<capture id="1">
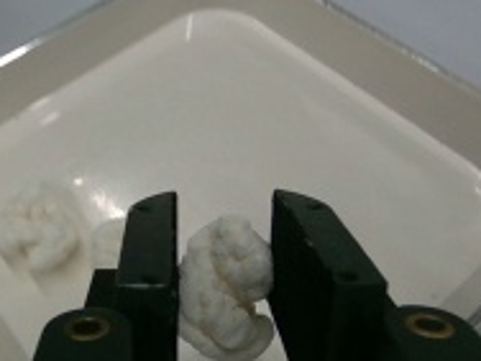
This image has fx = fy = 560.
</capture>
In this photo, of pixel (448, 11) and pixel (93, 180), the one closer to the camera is pixel (93, 180).
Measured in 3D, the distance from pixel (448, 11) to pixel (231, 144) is 10.0 cm.
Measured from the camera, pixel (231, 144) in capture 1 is 17.5 cm away.
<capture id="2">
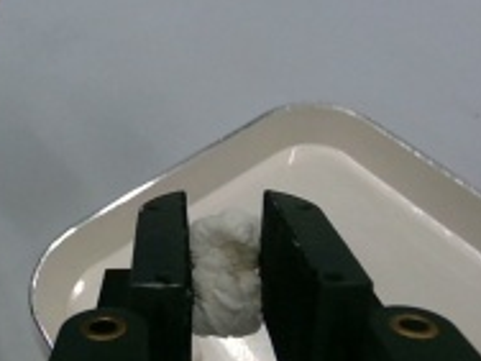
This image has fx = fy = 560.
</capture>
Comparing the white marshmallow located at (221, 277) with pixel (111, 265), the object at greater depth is pixel (111, 265).
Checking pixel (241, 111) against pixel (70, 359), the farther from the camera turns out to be pixel (241, 111).
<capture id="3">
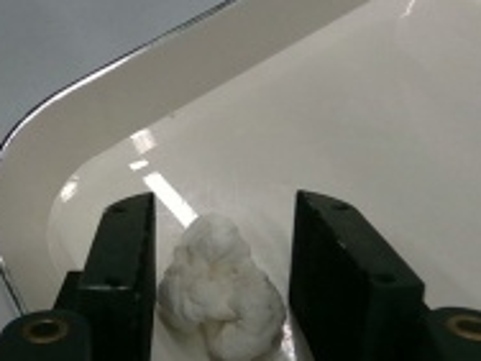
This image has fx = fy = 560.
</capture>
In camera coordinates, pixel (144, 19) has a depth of 16.3 cm.
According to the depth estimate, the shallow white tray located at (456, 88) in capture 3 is 14.3 cm from the camera.
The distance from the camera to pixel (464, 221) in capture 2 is 20.8 cm.
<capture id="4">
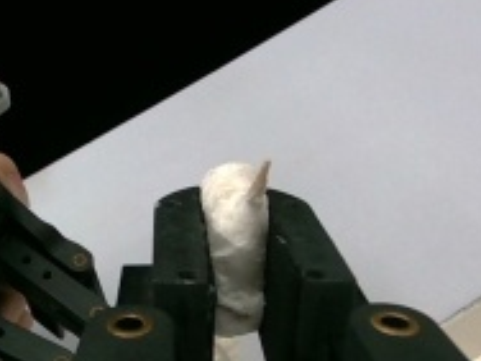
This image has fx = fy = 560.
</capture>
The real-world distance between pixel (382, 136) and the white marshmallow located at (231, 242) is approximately 25.1 cm.
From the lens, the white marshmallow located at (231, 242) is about 9.7 cm away.
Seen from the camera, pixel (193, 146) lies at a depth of 40.4 cm.
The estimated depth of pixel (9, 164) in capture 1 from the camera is 17.1 cm.
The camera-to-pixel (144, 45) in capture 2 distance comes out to 32.0 cm.
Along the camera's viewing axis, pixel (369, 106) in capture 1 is 18.4 cm out.
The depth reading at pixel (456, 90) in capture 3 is 14.3 cm.
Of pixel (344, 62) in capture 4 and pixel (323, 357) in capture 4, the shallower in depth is pixel (323, 357) in capture 4.
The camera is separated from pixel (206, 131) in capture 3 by 13.8 cm.
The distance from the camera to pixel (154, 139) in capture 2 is 26.4 cm.
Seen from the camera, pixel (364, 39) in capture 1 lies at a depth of 18.0 cm.
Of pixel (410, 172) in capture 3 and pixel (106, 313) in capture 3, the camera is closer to pixel (106, 313) in capture 3.
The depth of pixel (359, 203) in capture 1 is 16.2 cm.
